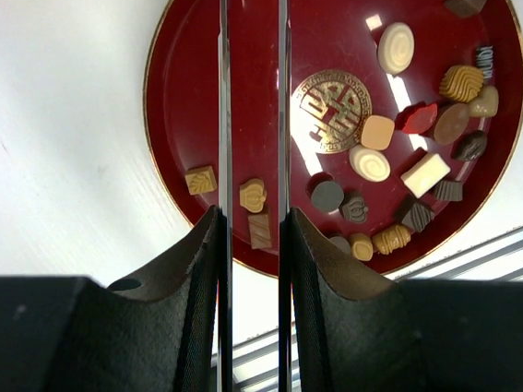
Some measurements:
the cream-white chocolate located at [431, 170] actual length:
4 cm
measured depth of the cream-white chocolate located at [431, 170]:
30 cm
